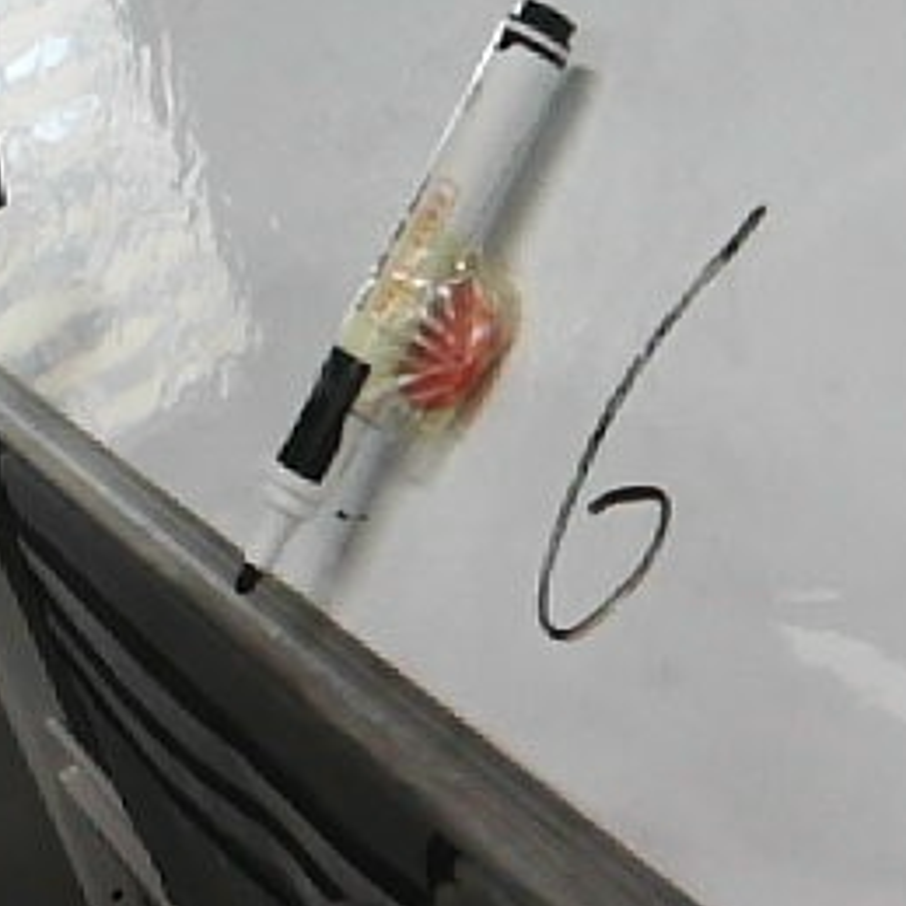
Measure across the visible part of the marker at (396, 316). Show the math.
Actual size ≈ 13.6 cm
Edge pixels: (254, 585), (557, 13)
Apparent size = √((557 − 254)² + (585 − 13)²) = 647 px
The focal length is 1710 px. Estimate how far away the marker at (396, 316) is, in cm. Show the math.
Distance = focal length × actual size ÷ apparent size = 1710 × 13.6 ÷ 647 = 35.9 cm
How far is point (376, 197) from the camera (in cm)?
41.7
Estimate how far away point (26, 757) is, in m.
1.169
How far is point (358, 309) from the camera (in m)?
0.369
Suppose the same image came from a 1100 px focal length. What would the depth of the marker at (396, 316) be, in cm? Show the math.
Distance = focal length × actual size ÷ apparent size = 1100 × 13.6 ÷ 647 = 23.1 cm
